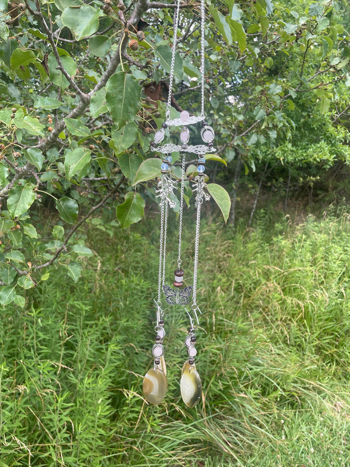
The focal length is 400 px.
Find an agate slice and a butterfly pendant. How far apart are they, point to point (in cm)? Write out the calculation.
Agate slice: pixel (191, 387), depth ≈ 49.5 cm
Butterfly pendant: pixel (177, 295), depth ≈ 50.2 cm
Offset across the image ≈ 11.3 cm
Depth offset = 50.2 - 49.5 = 0.7 cm
Straight-line distance = sqrt(offset across the image^2 + depth offset^2) = sqrt(11.3^2 + 0.7^2) = 11.3 cm
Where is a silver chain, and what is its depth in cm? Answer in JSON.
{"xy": [197, 247], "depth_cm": 49.6}
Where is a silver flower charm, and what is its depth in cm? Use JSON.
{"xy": [166, 190], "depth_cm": 45.8}
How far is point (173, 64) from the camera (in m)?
0.445
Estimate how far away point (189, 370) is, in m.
0.500
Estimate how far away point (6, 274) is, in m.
0.593
